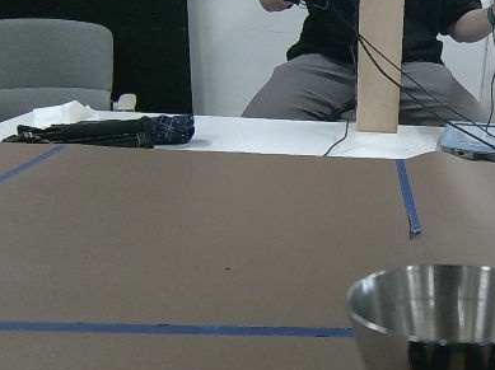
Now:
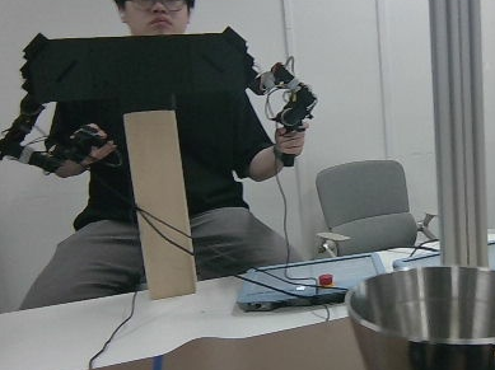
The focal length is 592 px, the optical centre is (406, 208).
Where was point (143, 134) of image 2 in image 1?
out of view
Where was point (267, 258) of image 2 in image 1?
[466, 117]
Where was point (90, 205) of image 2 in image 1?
[303, 39]
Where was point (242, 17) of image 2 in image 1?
out of view
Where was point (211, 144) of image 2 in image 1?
out of view
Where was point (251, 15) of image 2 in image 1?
out of view
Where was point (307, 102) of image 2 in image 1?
out of view
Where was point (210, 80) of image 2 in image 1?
out of view
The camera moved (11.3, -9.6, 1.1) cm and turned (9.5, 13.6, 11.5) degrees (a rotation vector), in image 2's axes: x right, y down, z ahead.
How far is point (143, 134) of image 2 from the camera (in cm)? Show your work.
Match in image 1: out of view, so can't triangulate
Depth by eye ≈ 121.7 cm
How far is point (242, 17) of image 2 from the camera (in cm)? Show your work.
Match in image 1: out of view, so can't triangulate
Depth by eye ≈ 247.0 cm
